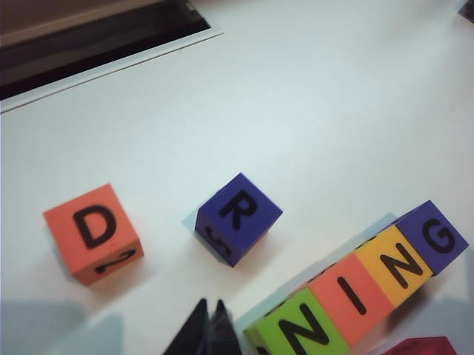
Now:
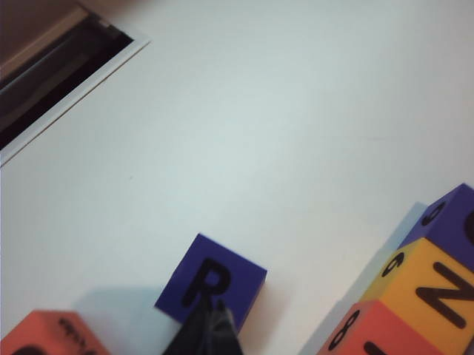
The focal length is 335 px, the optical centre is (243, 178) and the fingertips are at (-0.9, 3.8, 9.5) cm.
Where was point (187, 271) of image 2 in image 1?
[226, 195]
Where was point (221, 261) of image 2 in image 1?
[252, 196]
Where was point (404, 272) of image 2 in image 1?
[374, 243]
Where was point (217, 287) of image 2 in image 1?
[246, 211]
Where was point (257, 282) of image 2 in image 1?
[273, 217]
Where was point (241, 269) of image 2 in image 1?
[265, 205]
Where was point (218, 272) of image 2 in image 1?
[249, 202]
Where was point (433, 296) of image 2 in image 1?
[391, 263]
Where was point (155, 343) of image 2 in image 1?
[175, 248]
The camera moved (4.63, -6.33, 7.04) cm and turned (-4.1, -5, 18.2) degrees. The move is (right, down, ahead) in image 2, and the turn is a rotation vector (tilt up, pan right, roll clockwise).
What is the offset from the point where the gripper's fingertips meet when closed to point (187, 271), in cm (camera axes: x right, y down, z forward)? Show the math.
Same point in image 1: (226, 195)
Lens distortion: small
Corrected for the turn = (226, 195) rotated by (4.1, 5, -18.2) degrees = (257, 171)
Disparity in y = 171 - 271 = -100 px
Pixels from centre = 171 - 178 = -7 px
Depth = (focal length * move down - pixels from centre * move ahead) / disparity = (335 * (-6.33) - (-7) * 7.04) / (-100) = (-2120.55 - (-49.28)) / (-100) = -2071.27 / (-100) = 20.7 cm
Right of the camera = (x - centre x) * depth / focal length = (187 - 243) * 20.7 / 335 = -3.5 cm
Down from the camera = (y - centre y) * depth / focal length = (271 - 178) * 20.7 / 335 = 5.7 cm
From the fingertips = (right, down, depth) - fingertips = (-3.5, 5.7, 20.7) - (-0.9, 3.8, 9.5) = (-2.6, 1.9, 11.2) cm
Between the fingers? no
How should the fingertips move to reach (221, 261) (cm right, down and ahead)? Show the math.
Same point in image 1: (252, 196)
Lens distortion: small
Corrected for the turn = (252, 196) rotated by (4.1, 5, -18.2) degrees = (282, 164)
Disparity in y = 164 - 261 = -97 px
Pixels from centre = 164 - 178 = -14 px
Depth = (focal length * move down - pixels from centre * move ahead) / disparity = (335 * (-6.33) - (-14) * 7.04) / (-97) = (-2120.55 - (-98.56)) / (-97) = -2021.99 / (-97) = 20.8 cm
Right of the camera = (x - centre x) * depth / focal length = (221 - 243) * 20.8 / 335 = -1.4 cm
Down from the camera = (y - centre y) * depth / focal length = (261 - 178) * 20.8 / 335 = 5.2 cm
From the fingertips = (right, down, depth) - fingertips = (-1.4, 5.2, 20.8) - (-0.9, 3.8, 9.5) = (-0.5, 1.4, 11.3) cm
Between the fingers? no
